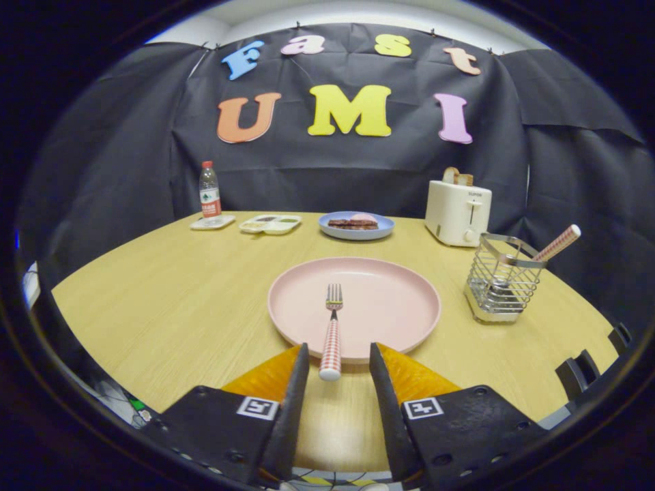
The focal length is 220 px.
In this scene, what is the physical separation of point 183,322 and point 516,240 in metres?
0.451

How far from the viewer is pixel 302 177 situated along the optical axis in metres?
0.854

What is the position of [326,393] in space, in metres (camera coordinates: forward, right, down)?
(0.130, -0.004, 0.128)

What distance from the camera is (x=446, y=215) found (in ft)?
1.523

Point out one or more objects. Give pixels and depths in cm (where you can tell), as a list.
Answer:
- fork (332, 331)
- wire cutlery holder (503, 279)
- pink plate (396, 300): 25.4 cm
- matching checked handle (558, 243)
- desk (177, 307): 23.2 cm

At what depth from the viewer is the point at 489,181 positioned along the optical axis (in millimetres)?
747

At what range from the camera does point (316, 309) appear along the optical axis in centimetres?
23.9

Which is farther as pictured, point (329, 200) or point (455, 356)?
point (329, 200)

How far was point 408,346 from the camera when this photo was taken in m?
0.153

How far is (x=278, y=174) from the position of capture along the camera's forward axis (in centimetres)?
85.6

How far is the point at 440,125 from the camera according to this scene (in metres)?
0.711

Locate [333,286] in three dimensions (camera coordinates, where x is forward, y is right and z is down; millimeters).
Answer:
(288, 8, 62)

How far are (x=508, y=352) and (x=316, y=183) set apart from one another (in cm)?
86.0

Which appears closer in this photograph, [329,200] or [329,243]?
[329,243]

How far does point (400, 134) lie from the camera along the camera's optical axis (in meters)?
0.755

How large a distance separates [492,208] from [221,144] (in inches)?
50.72

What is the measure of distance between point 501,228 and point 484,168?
335mm

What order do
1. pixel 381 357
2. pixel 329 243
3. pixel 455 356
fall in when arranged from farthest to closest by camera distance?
1. pixel 329 243
2. pixel 455 356
3. pixel 381 357
